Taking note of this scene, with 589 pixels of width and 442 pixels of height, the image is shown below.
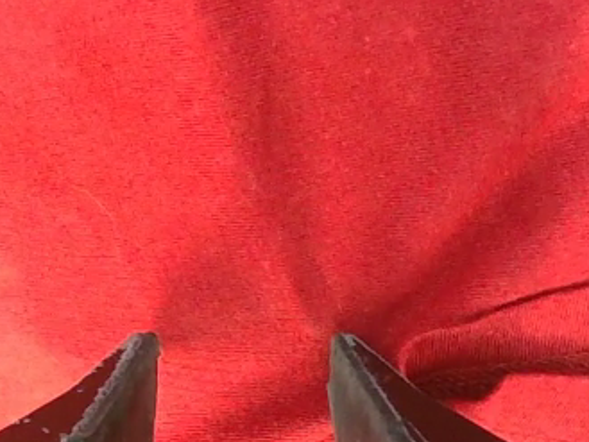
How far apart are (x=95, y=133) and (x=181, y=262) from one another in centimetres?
3.1

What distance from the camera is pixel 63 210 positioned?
143 millimetres

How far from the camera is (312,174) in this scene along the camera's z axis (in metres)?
0.14

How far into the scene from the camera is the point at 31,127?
0.455 ft

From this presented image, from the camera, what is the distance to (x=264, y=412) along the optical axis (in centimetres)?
15.3

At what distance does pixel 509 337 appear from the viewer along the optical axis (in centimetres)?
14.0

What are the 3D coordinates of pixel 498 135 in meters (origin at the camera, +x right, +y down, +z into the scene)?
(0.037, -0.015, 0.131)

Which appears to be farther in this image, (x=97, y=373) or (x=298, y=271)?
(x=298, y=271)

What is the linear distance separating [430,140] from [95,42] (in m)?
0.07

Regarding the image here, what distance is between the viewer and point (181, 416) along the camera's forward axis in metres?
0.15

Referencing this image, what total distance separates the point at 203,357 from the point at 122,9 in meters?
0.07

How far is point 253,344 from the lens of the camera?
0.486 feet

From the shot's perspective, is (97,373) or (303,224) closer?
(97,373)

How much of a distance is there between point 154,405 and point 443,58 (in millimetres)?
92

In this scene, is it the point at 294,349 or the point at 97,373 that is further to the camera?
the point at 294,349

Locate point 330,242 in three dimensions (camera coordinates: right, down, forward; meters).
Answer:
(0.007, 0.004, 0.139)

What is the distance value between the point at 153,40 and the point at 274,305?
0.188ft

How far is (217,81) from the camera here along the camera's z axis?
5.12 inches

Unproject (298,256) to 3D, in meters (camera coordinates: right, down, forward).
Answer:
(0.001, 0.007, 0.141)

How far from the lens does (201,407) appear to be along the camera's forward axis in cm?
15.3
